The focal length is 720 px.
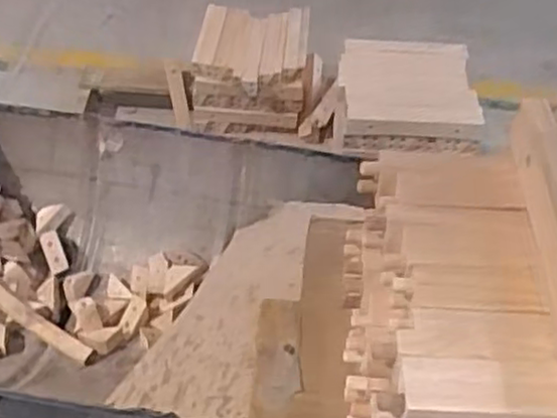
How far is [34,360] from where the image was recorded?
1.28 meters

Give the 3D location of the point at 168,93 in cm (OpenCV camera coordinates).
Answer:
(-29.7, -31.2, 194.0)

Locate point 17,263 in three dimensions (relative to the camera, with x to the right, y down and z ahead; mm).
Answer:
(-518, 108, 1399)

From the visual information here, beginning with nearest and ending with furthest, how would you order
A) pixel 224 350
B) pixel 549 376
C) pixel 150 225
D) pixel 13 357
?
pixel 549 376 → pixel 224 350 → pixel 13 357 → pixel 150 225

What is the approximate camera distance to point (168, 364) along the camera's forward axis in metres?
1.14

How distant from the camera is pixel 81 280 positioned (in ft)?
4.59

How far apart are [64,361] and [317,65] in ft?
3.13

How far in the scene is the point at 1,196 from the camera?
1.43 m

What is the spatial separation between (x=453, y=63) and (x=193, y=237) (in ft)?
1.99

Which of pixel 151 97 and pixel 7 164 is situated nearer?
pixel 7 164

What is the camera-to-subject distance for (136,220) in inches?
56.18

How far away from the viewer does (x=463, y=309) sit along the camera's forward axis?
0.45m

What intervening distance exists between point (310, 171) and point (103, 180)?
1.365 ft

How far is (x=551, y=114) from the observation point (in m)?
0.51

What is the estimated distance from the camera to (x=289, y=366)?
0.58 m

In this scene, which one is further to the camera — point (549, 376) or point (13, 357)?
point (13, 357)

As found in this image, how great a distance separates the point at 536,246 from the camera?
18.84 inches

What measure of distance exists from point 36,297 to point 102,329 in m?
0.15

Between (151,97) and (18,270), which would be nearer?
(18,270)

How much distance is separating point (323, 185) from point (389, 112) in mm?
182

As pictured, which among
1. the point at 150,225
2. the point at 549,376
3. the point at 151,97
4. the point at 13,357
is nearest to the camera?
the point at 549,376

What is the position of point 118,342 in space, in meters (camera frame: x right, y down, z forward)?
(-0.298, 0.249, 1.319)

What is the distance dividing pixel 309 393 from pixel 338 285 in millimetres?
105
